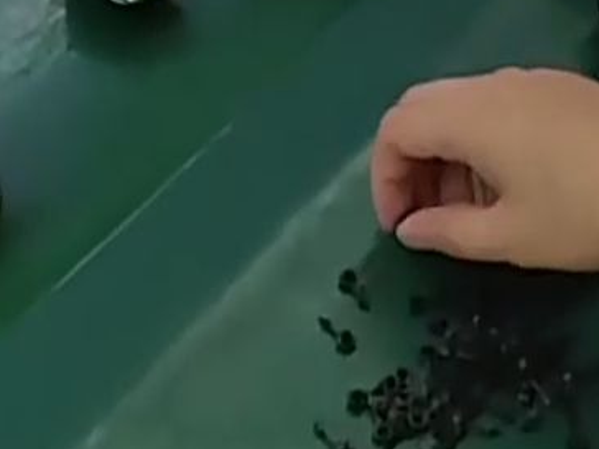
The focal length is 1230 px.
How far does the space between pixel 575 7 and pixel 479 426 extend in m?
0.213

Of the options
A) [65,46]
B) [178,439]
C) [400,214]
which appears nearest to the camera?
[178,439]

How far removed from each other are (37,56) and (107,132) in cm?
4.6

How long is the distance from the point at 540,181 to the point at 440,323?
0.072 metres

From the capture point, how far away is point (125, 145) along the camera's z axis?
20.56 inches

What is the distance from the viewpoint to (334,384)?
429 millimetres

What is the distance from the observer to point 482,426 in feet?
1.394

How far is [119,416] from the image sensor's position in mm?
417

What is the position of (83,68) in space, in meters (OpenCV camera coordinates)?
(-0.092, -0.067, 0.526)

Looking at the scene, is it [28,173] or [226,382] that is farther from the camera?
[28,173]

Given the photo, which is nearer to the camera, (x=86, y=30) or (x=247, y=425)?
(x=247, y=425)

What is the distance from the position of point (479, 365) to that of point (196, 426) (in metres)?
0.101

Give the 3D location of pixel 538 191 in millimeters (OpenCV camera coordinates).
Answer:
(77, -11, 395)

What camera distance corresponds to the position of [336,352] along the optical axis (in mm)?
438

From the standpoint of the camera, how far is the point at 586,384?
428 millimetres

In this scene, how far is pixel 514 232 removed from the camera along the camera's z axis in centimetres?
40.4

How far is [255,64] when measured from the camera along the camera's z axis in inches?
22.64

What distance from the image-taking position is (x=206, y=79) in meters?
0.575

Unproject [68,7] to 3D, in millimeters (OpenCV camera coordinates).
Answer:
(-104, -97, 551)

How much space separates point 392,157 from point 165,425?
4.76 inches

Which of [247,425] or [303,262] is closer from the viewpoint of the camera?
[247,425]

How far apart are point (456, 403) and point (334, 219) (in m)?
0.090

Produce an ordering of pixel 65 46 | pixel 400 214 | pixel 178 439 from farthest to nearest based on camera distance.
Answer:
pixel 65 46 → pixel 400 214 → pixel 178 439
